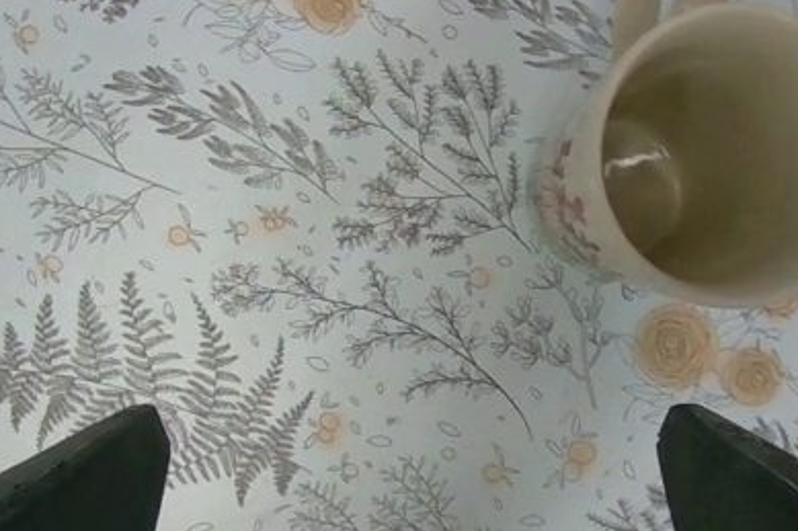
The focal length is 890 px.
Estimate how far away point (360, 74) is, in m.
0.394
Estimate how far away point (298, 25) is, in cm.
39.1
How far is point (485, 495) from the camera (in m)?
0.408
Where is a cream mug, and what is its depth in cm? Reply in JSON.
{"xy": [706, 175], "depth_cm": 37.2}
